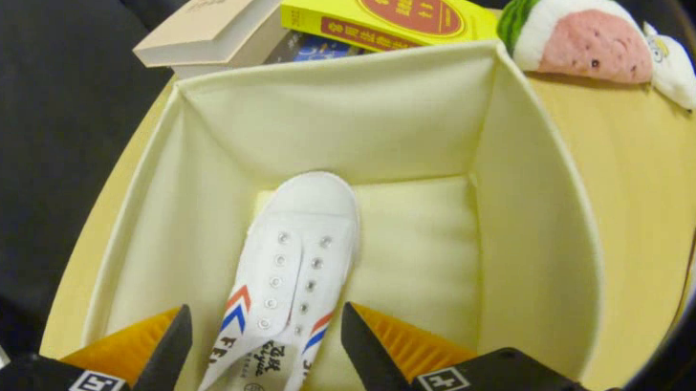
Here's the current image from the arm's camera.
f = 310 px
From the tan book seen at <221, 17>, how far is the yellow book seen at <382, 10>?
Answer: 194 mm.
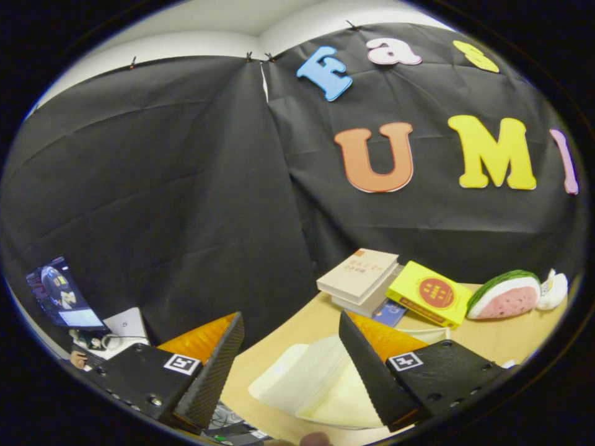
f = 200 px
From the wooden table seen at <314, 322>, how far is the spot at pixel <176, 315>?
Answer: 629 mm.
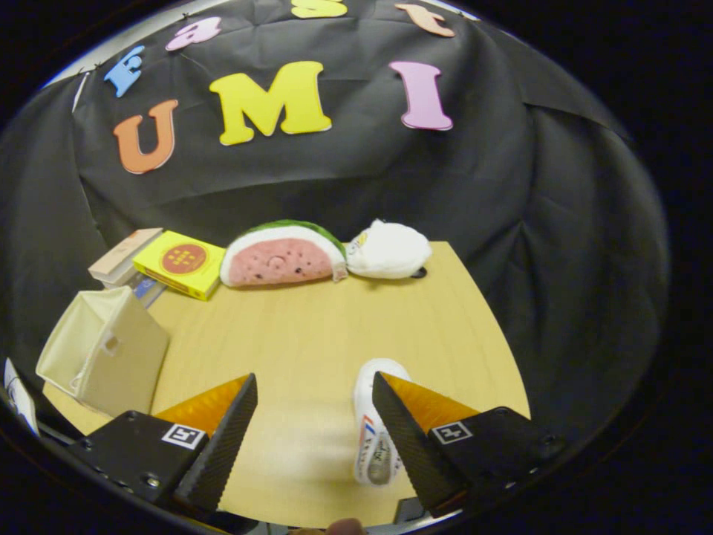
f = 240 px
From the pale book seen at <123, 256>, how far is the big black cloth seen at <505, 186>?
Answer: 1319 mm.
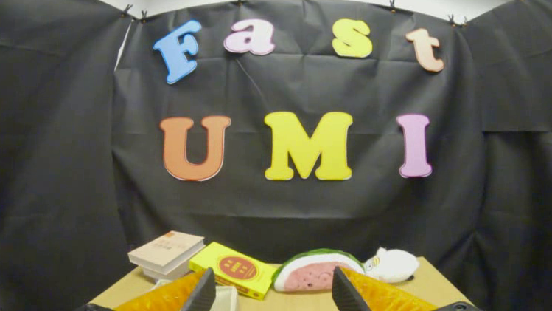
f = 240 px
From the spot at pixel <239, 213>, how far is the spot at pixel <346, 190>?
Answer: 472 mm.
